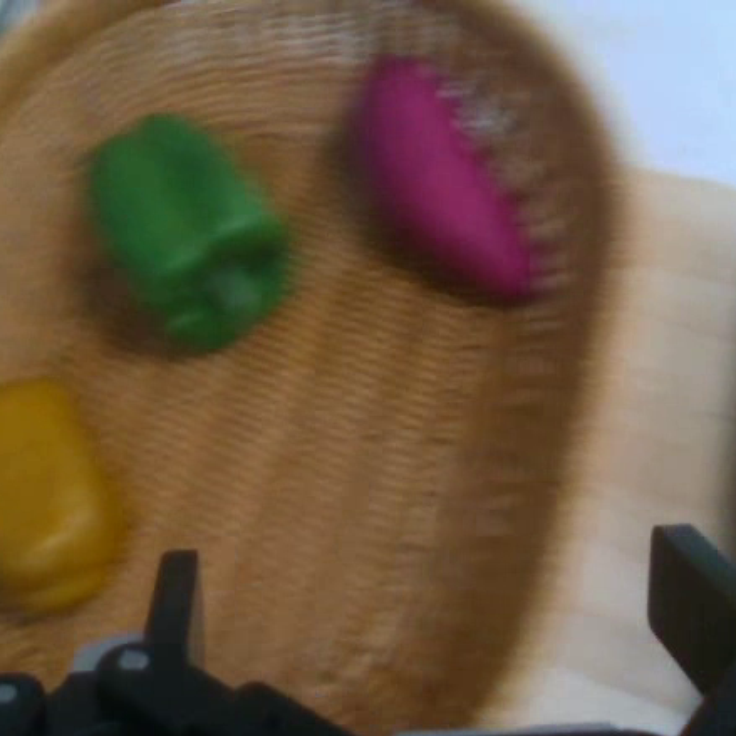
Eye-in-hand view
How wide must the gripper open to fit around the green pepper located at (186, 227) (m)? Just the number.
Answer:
0.059
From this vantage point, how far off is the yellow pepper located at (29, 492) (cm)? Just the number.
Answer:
35.5
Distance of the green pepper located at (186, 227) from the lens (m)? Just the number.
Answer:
0.365
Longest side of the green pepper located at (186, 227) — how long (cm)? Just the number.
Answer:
8.9
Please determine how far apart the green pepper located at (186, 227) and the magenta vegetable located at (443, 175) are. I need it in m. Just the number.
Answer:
0.101
